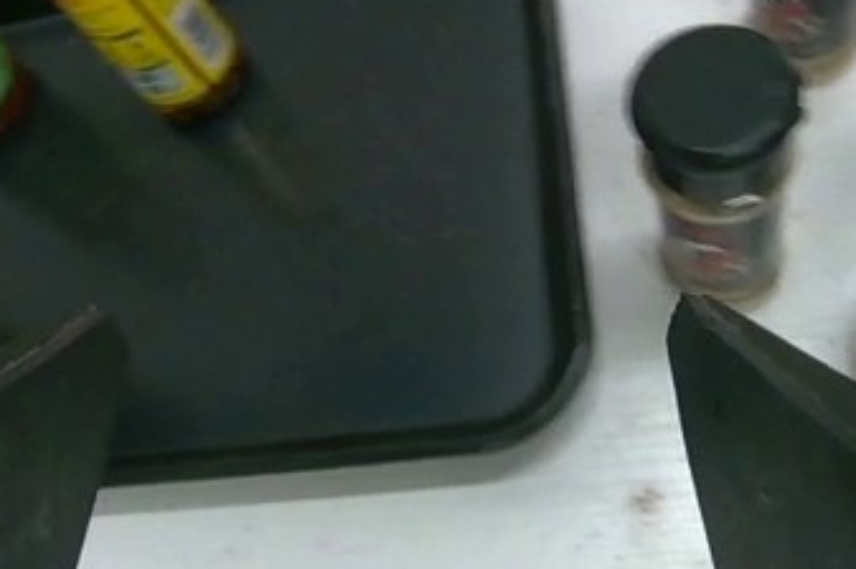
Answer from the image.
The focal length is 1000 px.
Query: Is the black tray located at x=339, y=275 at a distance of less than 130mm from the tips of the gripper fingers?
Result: No
